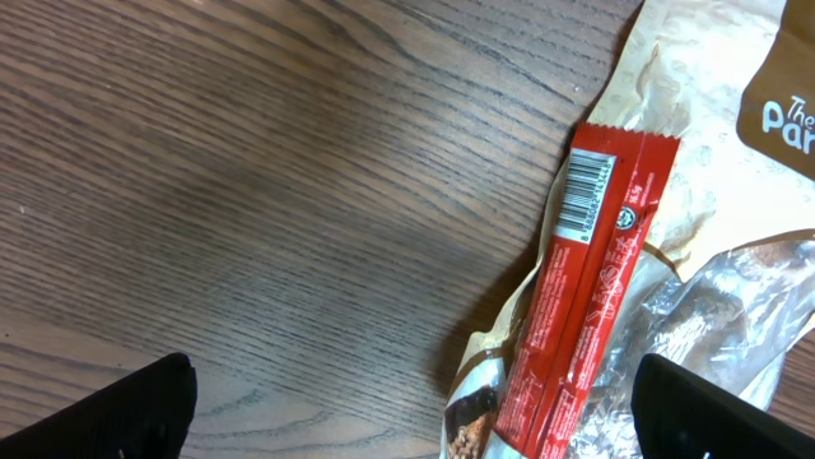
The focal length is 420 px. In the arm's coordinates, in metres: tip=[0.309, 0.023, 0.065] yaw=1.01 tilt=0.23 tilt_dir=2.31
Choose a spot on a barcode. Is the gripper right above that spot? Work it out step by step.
Barcode: pixel (590, 165)
Going straight down, the gripper lands at: (395, 270)
Offset right in the image ≈ 0.070 m
Offset up in the image ≈ 0.044 m
Image right, in the arm's axes = (cos(yaw), sin(yaw)) = (cos(1.01), sin(1.01)) = (0.532, 0.847)
Image up, in the arm's axes = (-sin(yaw), cos(yaw)) = (-0.847, 0.532)
Move = offset right * image right + offset up * image up = 0.070 * (0.532, 0.847) + 0.044 * (-0.847, 0.532) = (0.000, 0.083) m
New position = tip + move = (0.309, 0.023) + (0.000, 0.083) = (0.309, 0.106) m
Distance to move = sqrt(0.000^2 + 0.083^2) = 0.083 m
Lined up (within 0.02 m)? 0.083 >= 0.02, so no
